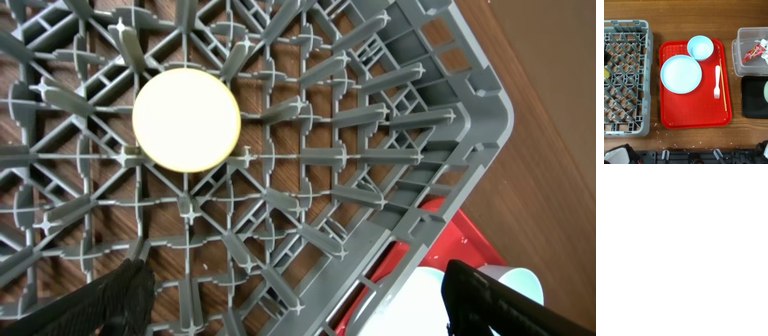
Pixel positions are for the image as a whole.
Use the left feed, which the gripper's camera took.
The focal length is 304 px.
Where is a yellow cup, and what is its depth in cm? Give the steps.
Location: (187, 118)
Opposite edges: (132, 120), (240, 120)
Span in pixels = 240 − 132 = 108 px
Real span ≈ 5.6 cm
Distance from the camera = focal length × real span / span in pixels = 304 × 5.6 / 108 = 15.8 cm
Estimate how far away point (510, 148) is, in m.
0.443
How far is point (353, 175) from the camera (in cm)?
33.5
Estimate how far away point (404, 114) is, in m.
0.344
